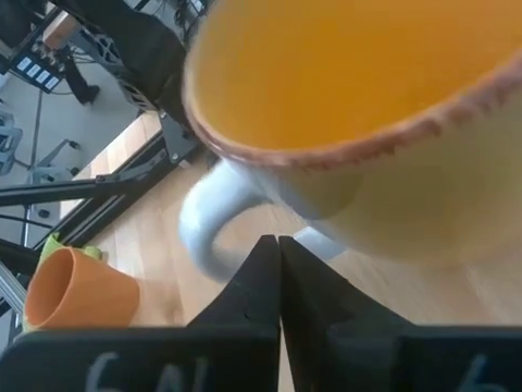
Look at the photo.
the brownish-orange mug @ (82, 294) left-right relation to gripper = left
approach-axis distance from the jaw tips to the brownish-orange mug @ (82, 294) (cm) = 21.5
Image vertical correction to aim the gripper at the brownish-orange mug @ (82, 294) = down
